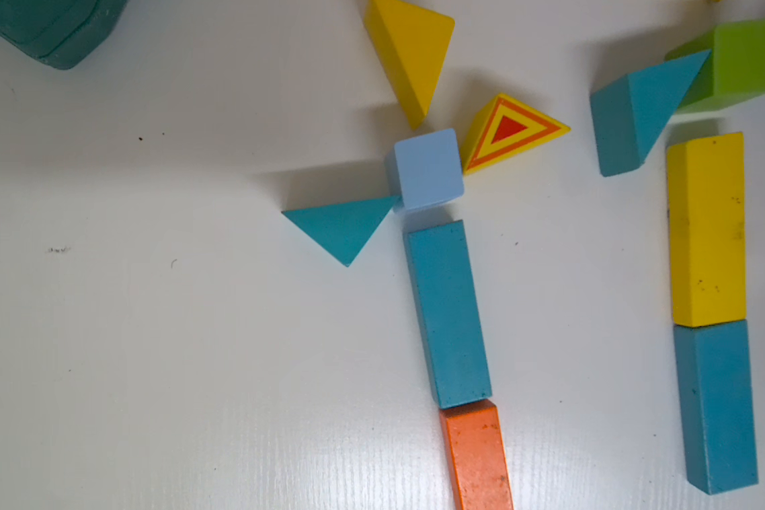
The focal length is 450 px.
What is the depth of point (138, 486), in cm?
26.0
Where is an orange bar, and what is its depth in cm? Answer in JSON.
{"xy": [478, 486], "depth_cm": 24.8}
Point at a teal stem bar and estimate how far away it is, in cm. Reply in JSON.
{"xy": [716, 407], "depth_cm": 24.5}
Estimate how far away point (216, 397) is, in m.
0.26
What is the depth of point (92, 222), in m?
0.24
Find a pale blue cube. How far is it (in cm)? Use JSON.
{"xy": [427, 166], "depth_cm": 21.2}
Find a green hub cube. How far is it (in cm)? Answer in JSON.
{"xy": [738, 63], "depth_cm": 20.8}
